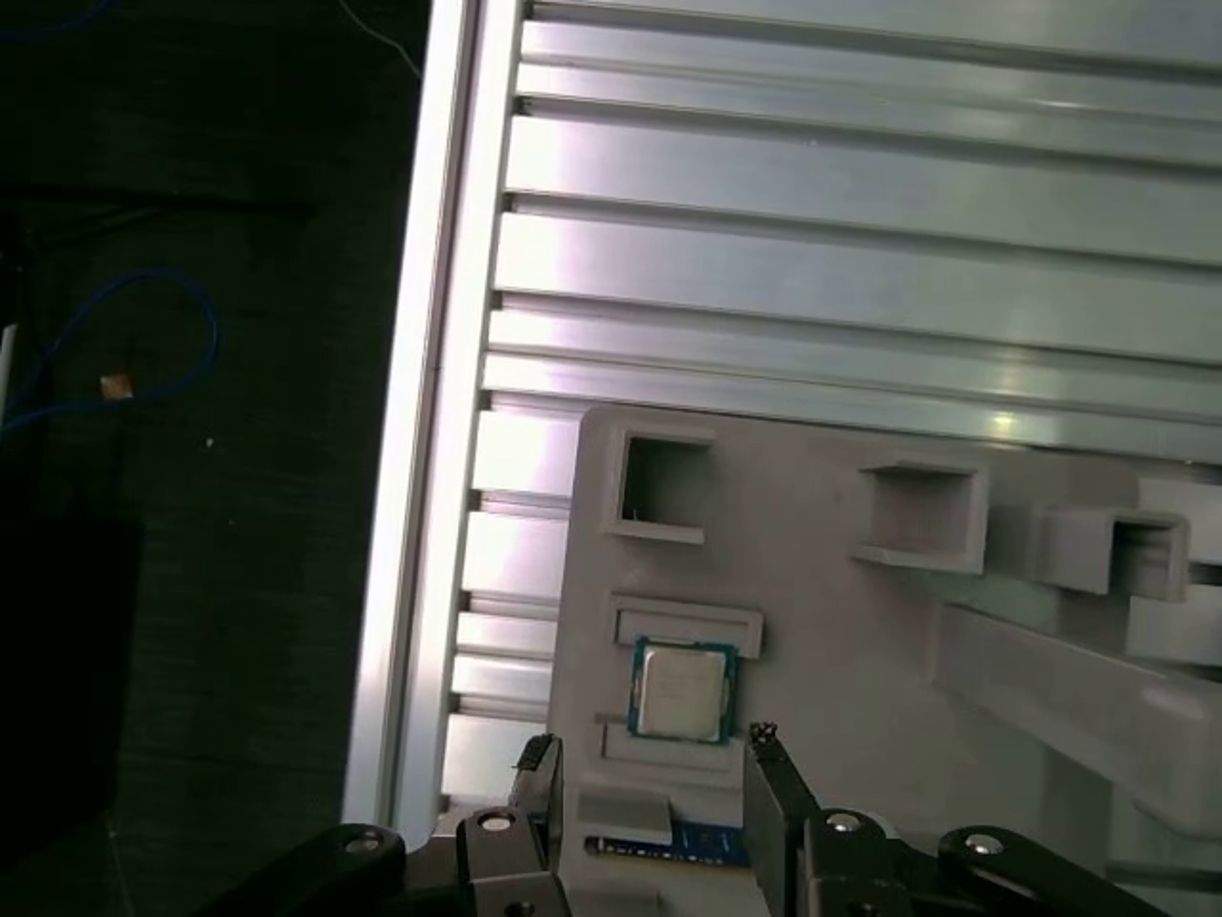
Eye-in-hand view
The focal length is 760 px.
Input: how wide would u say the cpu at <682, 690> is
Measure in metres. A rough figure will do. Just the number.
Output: 0.04
